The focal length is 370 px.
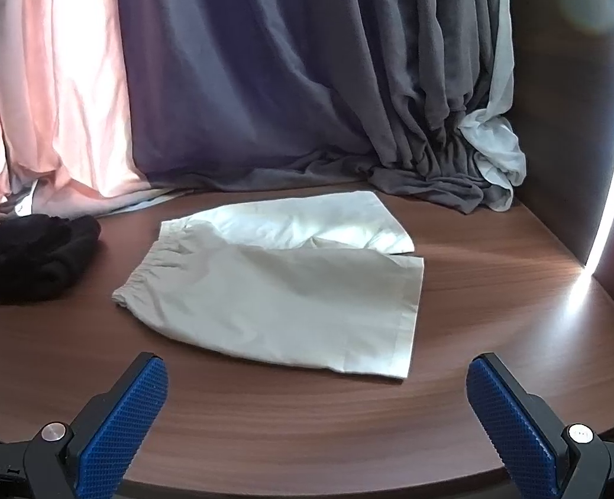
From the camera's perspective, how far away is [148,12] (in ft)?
1.723

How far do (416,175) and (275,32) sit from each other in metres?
0.374

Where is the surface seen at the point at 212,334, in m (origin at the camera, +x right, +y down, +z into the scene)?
(-0.103, 0.094, 0.386)

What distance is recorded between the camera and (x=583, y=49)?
36.2cm

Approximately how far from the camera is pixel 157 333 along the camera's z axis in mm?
409

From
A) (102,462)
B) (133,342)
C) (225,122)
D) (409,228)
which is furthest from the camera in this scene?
(225,122)

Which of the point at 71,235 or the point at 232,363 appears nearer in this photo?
the point at 232,363

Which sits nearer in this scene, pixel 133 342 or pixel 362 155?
pixel 133 342

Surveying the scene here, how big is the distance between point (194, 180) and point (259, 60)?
292 millimetres

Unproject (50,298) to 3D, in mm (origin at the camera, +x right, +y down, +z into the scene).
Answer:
(-409, 81, 477)

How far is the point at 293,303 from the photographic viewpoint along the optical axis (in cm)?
42.5

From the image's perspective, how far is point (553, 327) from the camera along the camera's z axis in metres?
0.354

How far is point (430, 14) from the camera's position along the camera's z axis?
1.564 ft

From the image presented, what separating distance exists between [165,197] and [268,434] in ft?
2.018

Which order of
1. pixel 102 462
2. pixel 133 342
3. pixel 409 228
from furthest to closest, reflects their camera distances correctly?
pixel 409 228 > pixel 133 342 > pixel 102 462

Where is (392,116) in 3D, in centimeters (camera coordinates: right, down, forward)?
(15.3, -23.9, 61.6)

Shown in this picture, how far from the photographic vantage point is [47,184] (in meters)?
0.747

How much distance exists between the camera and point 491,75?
55.0 centimetres

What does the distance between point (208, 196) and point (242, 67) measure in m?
0.276

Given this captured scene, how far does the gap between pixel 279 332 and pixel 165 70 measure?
519 millimetres

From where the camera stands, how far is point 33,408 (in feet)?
0.983

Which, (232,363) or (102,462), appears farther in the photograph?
(232,363)

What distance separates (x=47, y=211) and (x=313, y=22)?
715 millimetres
